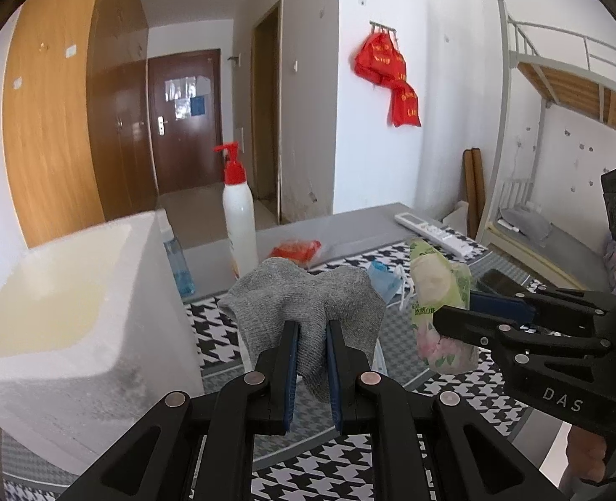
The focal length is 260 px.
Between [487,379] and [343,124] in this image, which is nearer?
[487,379]

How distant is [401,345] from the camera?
0.27 m

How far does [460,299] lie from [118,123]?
2.07 meters

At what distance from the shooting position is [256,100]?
2.33 m

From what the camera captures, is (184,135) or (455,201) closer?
(455,201)

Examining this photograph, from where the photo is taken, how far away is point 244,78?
2470 mm

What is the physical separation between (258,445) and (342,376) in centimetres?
16.6

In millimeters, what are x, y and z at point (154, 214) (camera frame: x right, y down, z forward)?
(-133, -32, 195)

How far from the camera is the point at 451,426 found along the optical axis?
0.05 metres

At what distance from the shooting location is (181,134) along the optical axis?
303.0 cm

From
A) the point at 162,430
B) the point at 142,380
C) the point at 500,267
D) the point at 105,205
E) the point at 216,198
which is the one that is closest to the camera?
the point at 162,430

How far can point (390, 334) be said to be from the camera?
0.29 m

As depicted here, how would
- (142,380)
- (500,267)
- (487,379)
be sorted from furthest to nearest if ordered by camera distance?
(500,267), (487,379), (142,380)

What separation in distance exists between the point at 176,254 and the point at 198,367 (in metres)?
0.16

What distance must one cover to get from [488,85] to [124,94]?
323.2cm

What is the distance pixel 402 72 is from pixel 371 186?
755 mm

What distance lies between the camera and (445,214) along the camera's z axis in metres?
2.11

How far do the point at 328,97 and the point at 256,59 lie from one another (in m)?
1.52

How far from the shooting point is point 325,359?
10.6 centimetres

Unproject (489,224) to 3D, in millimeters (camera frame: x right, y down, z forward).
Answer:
(1081, -166, 1273)

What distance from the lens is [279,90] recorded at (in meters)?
1.78

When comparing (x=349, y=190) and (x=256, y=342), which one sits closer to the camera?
(x=256, y=342)

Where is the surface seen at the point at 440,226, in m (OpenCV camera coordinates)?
(0.316, -0.060, 0.562)
